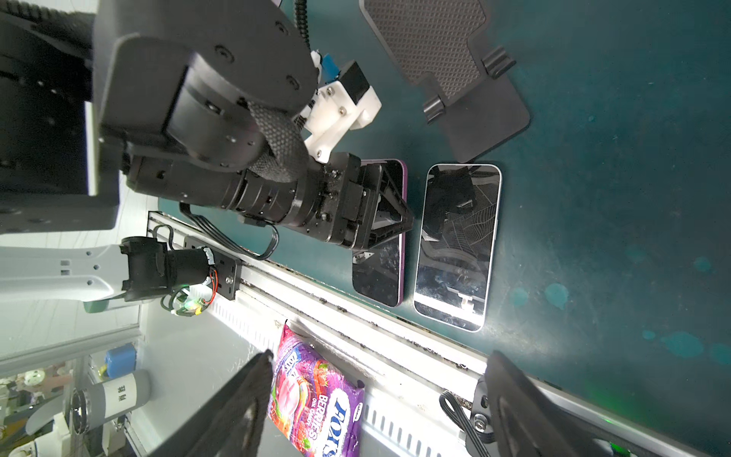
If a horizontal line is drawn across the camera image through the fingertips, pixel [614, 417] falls below it.
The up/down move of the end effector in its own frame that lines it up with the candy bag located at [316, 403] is 9.6 inches down.
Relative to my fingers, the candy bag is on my left.
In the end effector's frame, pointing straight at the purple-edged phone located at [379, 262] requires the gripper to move down.
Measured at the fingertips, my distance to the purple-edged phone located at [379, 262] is 8.0 inches.
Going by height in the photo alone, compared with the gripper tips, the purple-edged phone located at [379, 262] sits higher.
